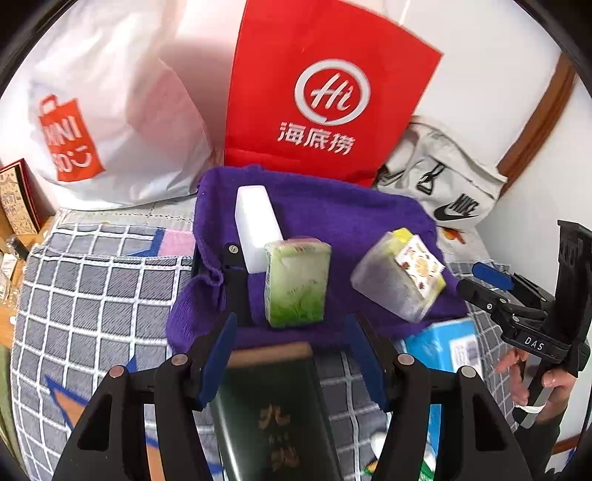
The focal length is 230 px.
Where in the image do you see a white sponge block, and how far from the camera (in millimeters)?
(255,222), 204 millimeters

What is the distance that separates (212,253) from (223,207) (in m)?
0.070

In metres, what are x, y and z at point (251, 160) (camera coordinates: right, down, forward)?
(-0.053, -0.128, 0.278)

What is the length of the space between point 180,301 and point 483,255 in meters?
0.613

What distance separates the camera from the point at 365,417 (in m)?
0.181

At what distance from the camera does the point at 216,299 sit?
0.659ft

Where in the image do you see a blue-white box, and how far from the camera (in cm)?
(444, 348), 18.2 cm

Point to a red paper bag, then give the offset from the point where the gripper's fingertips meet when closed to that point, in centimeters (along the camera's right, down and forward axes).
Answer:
(326, 85), offset (3.7, -21.9, 6.1)

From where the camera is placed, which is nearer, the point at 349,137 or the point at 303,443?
the point at 303,443

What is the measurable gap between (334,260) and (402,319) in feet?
0.373

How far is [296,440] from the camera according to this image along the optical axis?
0.112 m

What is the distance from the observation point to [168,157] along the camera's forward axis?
20.0 cm

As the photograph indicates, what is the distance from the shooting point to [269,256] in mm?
181

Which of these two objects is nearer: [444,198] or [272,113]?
[272,113]

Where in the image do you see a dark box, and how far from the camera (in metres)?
[274, 407], 0.123 metres

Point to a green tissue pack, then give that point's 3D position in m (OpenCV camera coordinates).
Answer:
(298, 285), at (0.005, 0.023, 0.189)

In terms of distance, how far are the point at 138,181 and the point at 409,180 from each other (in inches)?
15.20

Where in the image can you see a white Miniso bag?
(111,111)

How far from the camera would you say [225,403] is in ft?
0.386

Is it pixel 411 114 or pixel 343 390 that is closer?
pixel 343 390

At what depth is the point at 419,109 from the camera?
0.319 meters

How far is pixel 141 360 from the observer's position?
0.157 m

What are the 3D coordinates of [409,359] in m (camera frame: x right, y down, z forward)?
(0.044, 0.039, 0.072)
